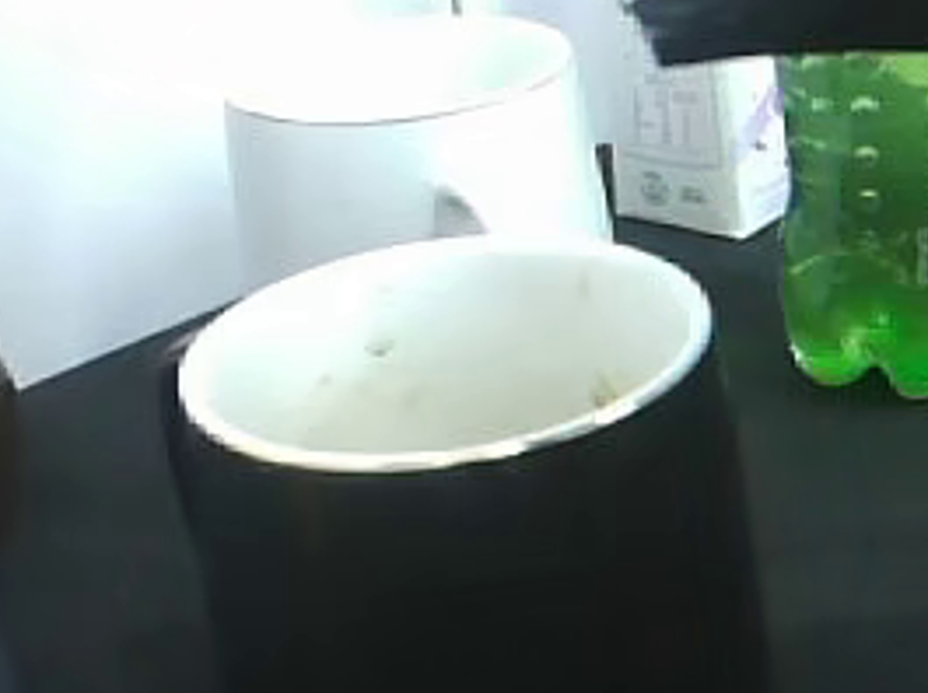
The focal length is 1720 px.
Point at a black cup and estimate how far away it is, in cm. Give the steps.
Location: (471, 596)
Opposite edges: (219, 633), (747, 539)
Size in the image = √((747 − 219)² + (633 − 539)²) = 536 px
Actual size ≈ 7.8 cm
Distance = focal length × actual size / size in the image = 1720 × 7.8 / 536 = 25.0 cm
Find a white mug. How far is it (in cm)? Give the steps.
Location: (411, 120)
Opposite edges: (228, 164), (585, 114)
Size in the image = √((585 − 228)² + (164 − 114)²) = 360 px
Actual size ≈ 8.0 cm
Distance = focal length × actual size / size in the image = 1720 × 8.0 / 360 = 38.2 cm
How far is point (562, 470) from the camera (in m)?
0.228
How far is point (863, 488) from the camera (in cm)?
37.0
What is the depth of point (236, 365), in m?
0.264
